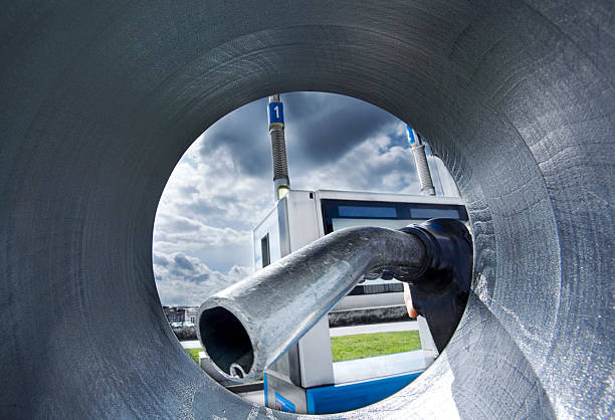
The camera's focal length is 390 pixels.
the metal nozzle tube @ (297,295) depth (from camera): 16.7 centimetres
